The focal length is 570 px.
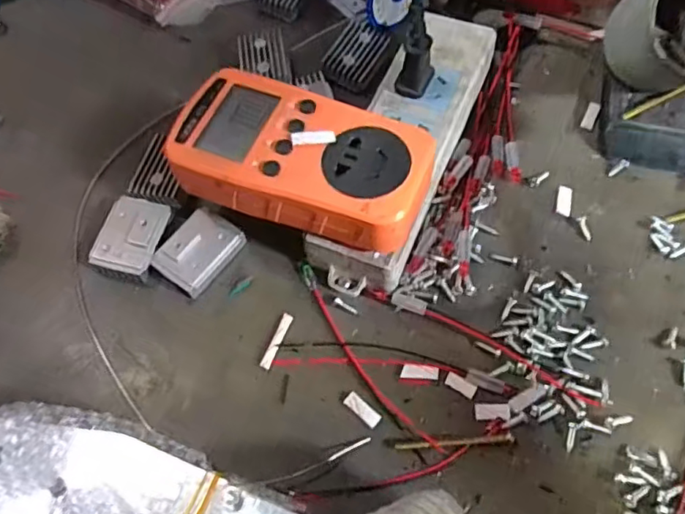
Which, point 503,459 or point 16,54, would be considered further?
point 16,54

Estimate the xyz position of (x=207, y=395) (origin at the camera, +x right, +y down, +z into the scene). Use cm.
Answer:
(-6.9, 7.0, 29.2)

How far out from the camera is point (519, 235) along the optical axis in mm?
328

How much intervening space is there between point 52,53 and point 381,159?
0.265m

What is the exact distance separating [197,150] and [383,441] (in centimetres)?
16.9

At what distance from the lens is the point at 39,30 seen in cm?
40.5

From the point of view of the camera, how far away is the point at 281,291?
318 mm

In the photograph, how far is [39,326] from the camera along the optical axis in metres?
0.304

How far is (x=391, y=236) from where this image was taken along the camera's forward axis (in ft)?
0.872

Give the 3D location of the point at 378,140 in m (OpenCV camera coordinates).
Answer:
(0.018, -0.057, 0.280)

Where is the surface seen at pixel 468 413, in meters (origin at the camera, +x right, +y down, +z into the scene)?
(0.062, 0.077, 0.284)

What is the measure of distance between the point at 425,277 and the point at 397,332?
3.4cm

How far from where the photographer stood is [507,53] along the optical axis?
1.256ft

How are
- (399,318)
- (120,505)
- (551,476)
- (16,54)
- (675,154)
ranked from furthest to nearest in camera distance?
(16,54)
(675,154)
(399,318)
(551,476)
(120,505)

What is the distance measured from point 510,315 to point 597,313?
0.154 ft

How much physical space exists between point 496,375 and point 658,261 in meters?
0.118

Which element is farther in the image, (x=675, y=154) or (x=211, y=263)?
(x=675, y=154)

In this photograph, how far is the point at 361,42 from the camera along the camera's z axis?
0.383 metres

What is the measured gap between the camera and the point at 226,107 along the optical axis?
29.6cm

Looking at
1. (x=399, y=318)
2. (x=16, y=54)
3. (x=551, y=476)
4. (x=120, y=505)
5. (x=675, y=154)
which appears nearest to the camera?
(x=120, y=505)

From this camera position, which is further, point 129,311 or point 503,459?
point 129,311

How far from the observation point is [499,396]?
28.6cm

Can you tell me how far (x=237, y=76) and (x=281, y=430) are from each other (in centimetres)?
18.5
